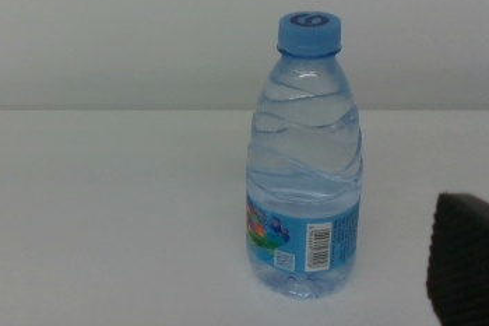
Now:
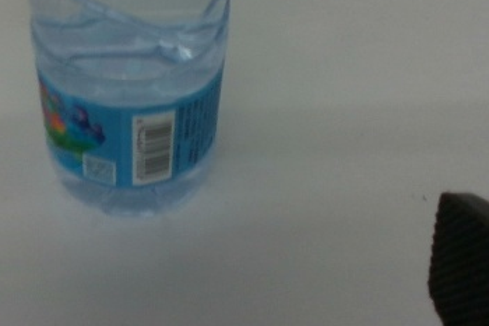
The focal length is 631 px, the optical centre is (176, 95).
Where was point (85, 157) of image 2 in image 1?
[276, 251]
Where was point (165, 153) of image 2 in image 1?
[325, 250]
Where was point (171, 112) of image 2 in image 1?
[329, 223]
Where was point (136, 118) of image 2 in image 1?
[309, 225]
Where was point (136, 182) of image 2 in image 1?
[307, 269]
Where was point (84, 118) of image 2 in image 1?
[278, 225]
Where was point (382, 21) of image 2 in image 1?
[480, 184]
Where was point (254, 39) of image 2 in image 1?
[381, 194]
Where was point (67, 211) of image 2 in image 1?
[257, 296]
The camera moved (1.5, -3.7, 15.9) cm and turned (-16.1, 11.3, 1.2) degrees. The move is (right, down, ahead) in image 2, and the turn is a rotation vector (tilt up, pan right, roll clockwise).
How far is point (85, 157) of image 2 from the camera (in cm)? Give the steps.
Match in image 1: (276, 251)
Lens distortion: small
With the camera's turn undone = (276, 251) rotated by (16.1, -11.3, -1.2) degrees = (150, 69)
Parallax in y = 69 - 157 = -88 px
Pixels from centre = 69 - 95 = -26 px
Depth = (focal length * move down - pixels from centre * move ahead) / parallax = (631 * (-3.7) - (-26) * 15.9) / (-88) = (-2334.7 - (-413.4)) / (-88) = -1921.3 / (-88) = 21.8 cm
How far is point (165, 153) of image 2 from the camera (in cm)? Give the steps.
Match in image 1: (325, 250)
Lens distortion: small
With the camera's turn undone = (325, 250) rotated by (16.1, -11.3, -1.2) degrees = (196, 66)
Parallax in y = 66 - 153 = -87 px
Pixels from centre = 66 - 95 = -29 px
Depth = (focal length * move down - pixels from centre * move ahead) / parallax = (631 * (-3.7) - (-29) * 15.9) / (-87) = (-2334.7 - (-461.1)) / (-87) = -1873.6 / (-87) = 21.5 cm
